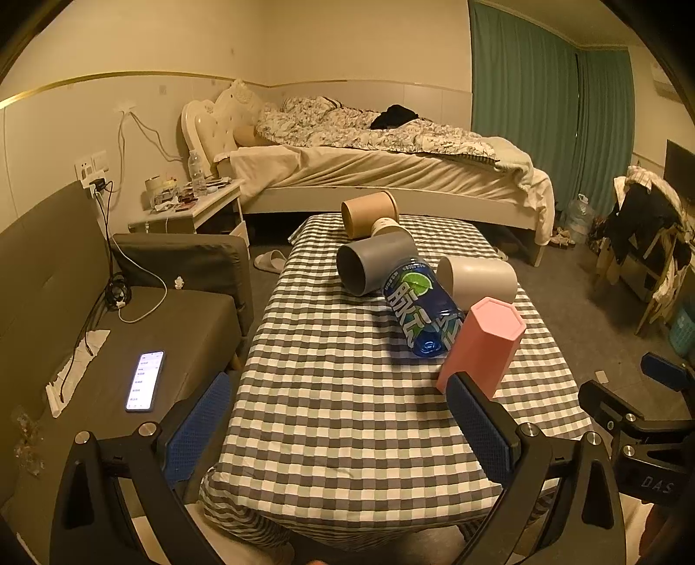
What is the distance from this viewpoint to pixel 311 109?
5.152 feet

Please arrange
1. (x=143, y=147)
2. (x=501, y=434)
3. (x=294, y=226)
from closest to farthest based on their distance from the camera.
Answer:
(x=501, y=434)
(x=143, y=147)
(x=294, y=226)

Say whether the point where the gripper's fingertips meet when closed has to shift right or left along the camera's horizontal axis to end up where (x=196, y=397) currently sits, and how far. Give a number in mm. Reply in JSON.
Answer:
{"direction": "left", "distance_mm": 51}

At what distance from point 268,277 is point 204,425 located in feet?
4.154

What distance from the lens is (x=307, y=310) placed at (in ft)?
1.118

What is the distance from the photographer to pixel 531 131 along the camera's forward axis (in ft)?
6.456

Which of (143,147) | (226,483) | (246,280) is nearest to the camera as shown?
(226,483)

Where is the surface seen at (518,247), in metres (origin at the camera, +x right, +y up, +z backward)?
(1.227, 0.344, -1.492)

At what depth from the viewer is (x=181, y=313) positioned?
0.641m

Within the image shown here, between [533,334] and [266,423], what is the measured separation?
346 millimetres

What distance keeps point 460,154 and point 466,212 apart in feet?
1.041

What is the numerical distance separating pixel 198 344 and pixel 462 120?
2.947 metres

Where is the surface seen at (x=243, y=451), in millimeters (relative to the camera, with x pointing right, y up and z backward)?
(-81, -133, -194)

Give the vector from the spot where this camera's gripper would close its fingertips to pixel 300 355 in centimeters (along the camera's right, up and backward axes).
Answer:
(-4.0, -2.8, -15.4)

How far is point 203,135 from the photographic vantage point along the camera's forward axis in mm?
1139

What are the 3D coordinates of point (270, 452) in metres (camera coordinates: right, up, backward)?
(-0.057, -0.132, -0.196)

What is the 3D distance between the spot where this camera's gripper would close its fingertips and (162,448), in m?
0.091

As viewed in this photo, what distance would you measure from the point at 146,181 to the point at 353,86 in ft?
7.171

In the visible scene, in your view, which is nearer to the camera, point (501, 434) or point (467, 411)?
point (501, 434)

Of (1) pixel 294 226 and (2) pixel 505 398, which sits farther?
(1) pixel 294 226

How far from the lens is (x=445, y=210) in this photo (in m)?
1.264

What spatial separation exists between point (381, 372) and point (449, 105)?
2883 millimetres

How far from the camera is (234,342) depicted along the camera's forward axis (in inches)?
29.92

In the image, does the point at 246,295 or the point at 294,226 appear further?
the point at 294,226

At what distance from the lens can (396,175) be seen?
1.211m

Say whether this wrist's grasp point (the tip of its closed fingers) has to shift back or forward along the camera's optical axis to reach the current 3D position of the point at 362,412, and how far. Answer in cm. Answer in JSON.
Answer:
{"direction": "forward", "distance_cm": 9.8}

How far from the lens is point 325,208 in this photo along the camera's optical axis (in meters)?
1.333
